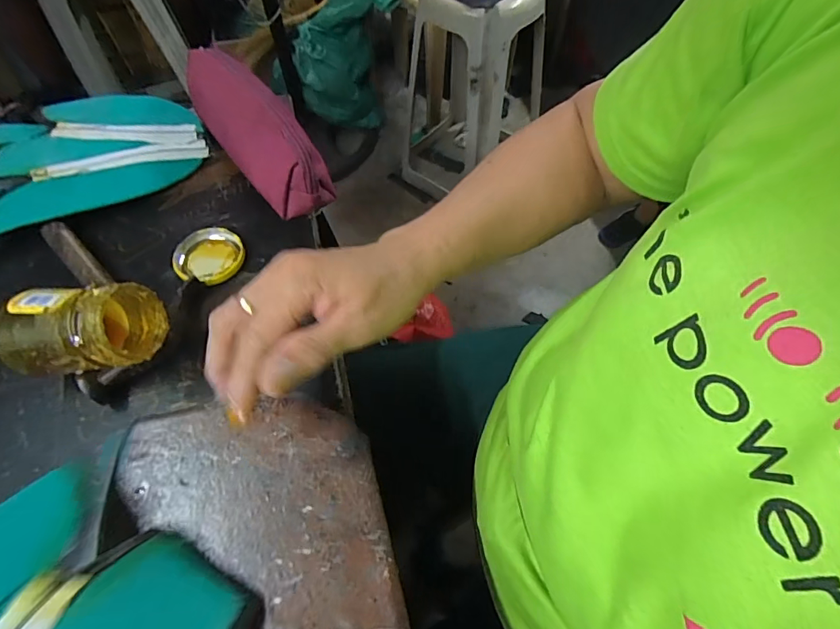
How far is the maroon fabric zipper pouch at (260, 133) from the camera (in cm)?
44.8
